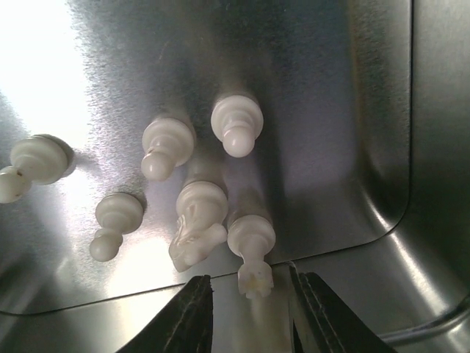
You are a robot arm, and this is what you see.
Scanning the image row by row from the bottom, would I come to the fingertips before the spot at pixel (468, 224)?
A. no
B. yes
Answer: B
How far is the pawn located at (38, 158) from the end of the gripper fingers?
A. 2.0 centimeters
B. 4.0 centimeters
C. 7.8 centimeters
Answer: C
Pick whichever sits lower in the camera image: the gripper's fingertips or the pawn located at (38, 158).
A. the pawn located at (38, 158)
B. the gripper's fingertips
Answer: B
